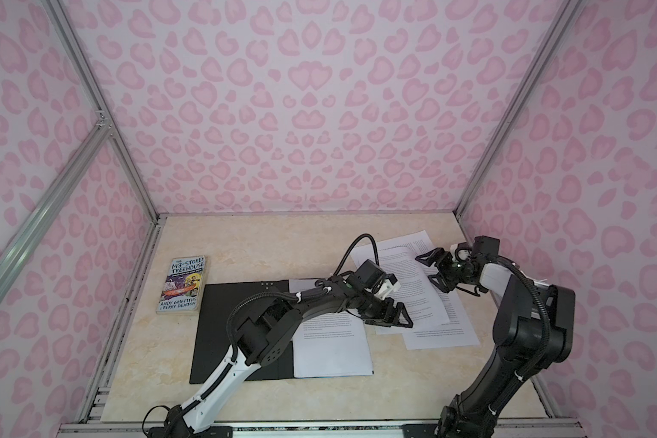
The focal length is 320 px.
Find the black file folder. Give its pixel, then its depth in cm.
(217, 295), 103.7 cm
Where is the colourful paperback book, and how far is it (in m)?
(181, 293), 0.987 m
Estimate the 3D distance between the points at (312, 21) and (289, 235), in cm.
65.1
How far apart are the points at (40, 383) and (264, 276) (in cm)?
62.1
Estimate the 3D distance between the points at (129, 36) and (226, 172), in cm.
46.0
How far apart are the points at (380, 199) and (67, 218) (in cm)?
101.5
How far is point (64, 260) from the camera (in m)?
0.80
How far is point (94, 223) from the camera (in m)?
0.92
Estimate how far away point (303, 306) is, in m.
0.63
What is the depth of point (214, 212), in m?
1.26
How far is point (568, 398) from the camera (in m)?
0.81
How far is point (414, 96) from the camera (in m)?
0.94
